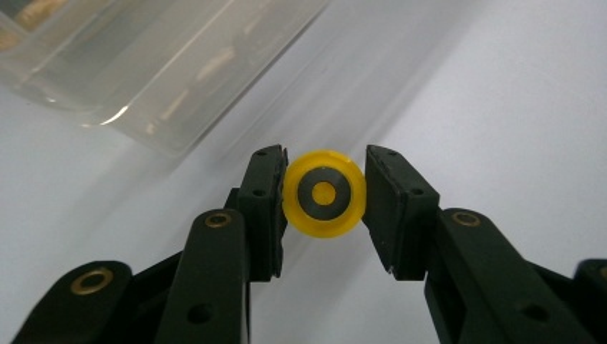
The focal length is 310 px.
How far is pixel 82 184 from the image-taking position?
0.146 m

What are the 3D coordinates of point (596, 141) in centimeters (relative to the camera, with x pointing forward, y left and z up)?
(15.3, -14.5, 1.5)

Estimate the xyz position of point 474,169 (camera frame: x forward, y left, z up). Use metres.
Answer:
(0.149, -0.082, 0.001)

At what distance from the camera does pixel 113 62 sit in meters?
0.158

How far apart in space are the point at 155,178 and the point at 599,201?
21.1 centimetres

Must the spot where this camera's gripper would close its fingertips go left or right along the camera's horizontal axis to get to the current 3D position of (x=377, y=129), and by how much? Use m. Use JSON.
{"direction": "right", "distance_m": 0.026}

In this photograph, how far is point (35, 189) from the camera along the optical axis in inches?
5.74

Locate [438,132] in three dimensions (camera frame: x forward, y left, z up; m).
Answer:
(0.153, -0.067, 0.020)

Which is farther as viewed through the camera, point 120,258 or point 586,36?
point 586,36

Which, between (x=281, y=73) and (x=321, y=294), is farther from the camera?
(x=281, y=73)

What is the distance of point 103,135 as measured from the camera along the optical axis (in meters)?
0.151

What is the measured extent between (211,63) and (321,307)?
0.129 m

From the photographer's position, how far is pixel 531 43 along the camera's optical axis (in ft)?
0.537

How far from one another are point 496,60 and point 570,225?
0.088m

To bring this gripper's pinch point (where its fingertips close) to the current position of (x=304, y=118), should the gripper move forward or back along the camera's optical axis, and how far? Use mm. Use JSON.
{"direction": "forward", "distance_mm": 41}

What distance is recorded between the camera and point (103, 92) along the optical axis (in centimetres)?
15.5

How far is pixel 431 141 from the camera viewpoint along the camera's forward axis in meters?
0.152

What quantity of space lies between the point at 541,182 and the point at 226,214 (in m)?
0.153

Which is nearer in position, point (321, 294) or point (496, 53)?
point (321, 294)

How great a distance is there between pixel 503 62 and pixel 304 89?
0.105 metres

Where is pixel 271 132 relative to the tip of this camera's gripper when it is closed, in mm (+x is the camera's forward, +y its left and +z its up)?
(40, 26, 21)

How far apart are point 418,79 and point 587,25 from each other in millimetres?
99

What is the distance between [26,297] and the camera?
134 mm

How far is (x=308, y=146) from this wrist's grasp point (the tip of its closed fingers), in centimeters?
4.2

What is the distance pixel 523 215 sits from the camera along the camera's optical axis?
14.5 cm
